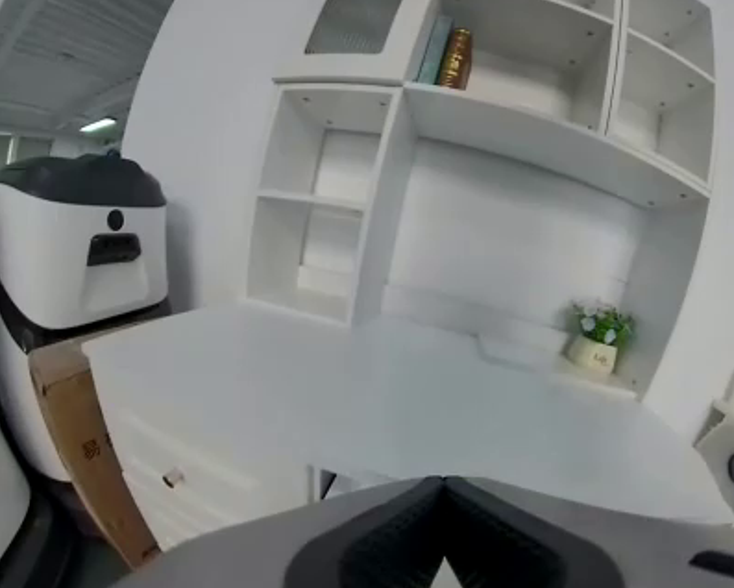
Measured from the camera, pixel 677,455 is 21 centimeters away.
Pixel 614,481 appears at a camera distance of 18 centimeters.
Pixel 677,455 and pixel 365,119 are 93 centimeters apart.
Of the two, pixel 507,95 and pixel 281,505, the one nearest the camera is pixel 281,505.
Measured in 3D, the distance from pixel 252,169 to pixel 609,191 is 105 centimeters.
The photo places pixel 365,119 at a depth of 66 centimeters.
